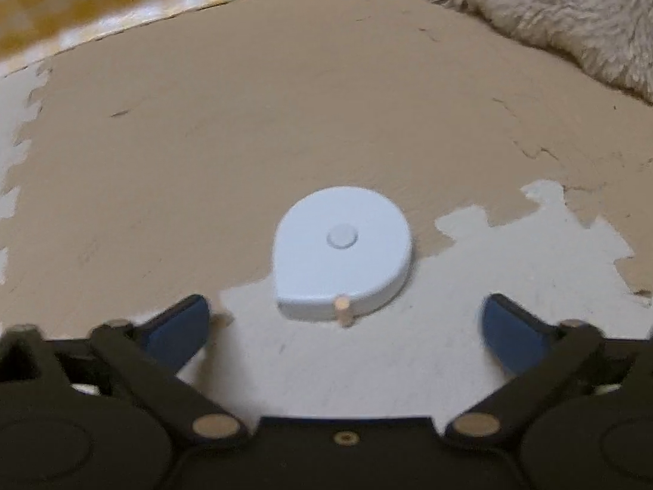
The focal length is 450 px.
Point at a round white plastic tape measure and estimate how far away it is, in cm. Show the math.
Location: (342, 244)
Edges: (273, 248), (410, 261)
Apparent span = sqrt((410 - 273)^2 + (261 - 248)^2) = 138 px
True span ≈ 5.1 cm
Distance = focal length * true span / apparent span = 450 * 5.1 / 138 = 16.6 cm
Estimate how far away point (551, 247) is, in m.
0.18
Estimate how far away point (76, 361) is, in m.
0.08
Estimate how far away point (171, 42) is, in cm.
31.0
